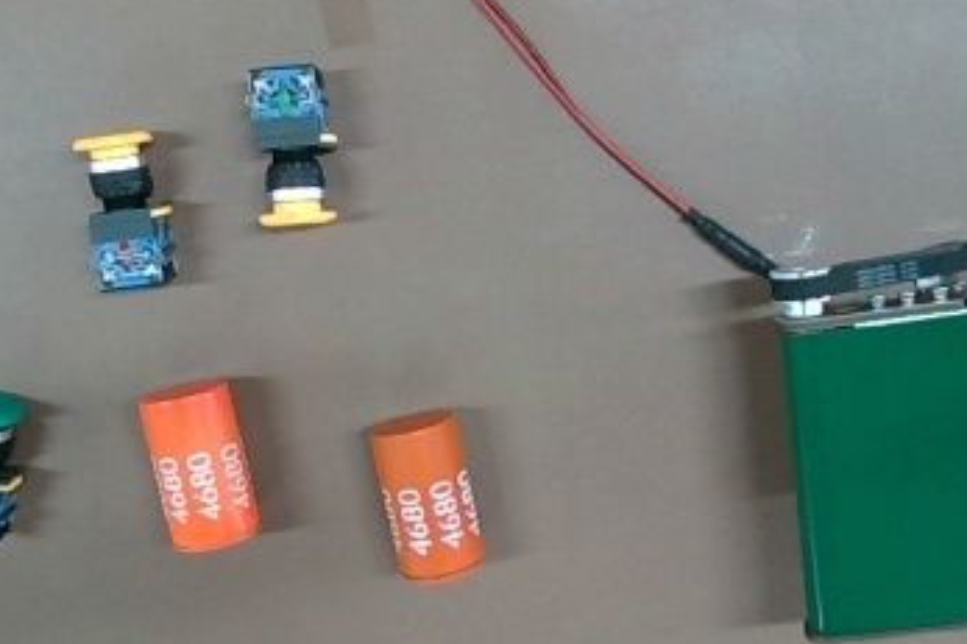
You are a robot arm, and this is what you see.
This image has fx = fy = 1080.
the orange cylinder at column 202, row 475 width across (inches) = 1.8
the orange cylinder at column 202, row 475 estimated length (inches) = 3.3
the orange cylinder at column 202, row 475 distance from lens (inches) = 21.2
